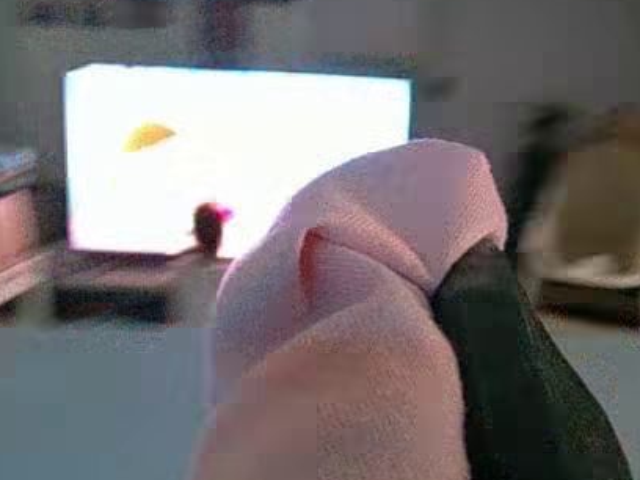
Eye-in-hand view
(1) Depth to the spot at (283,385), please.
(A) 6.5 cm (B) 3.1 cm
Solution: A
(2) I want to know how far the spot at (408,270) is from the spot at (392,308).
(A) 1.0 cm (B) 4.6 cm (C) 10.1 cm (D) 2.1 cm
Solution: A
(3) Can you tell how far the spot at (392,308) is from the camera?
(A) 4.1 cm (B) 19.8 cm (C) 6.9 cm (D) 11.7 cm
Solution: C
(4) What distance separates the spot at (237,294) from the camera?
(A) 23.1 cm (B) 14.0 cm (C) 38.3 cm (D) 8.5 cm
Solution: D
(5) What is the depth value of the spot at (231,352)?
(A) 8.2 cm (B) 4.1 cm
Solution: A
